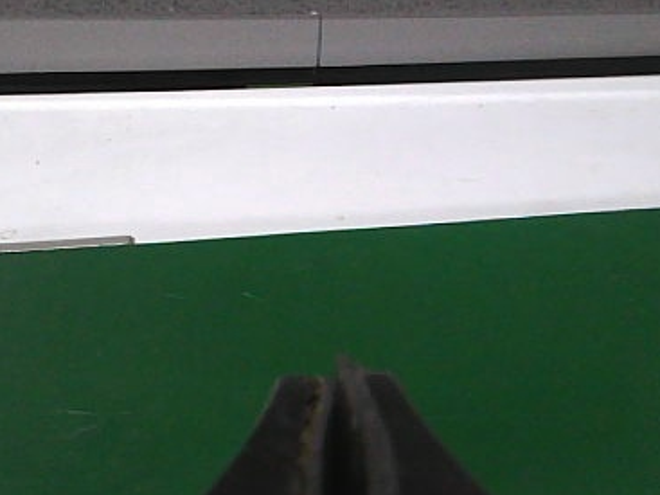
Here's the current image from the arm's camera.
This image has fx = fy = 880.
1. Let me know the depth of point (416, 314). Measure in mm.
About 368mm from the camera.
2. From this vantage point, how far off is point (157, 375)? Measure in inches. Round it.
It's about 14in away.
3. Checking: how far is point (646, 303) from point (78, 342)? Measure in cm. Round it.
Around 24cm, point to point.
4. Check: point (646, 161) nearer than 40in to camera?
yes
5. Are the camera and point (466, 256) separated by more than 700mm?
no
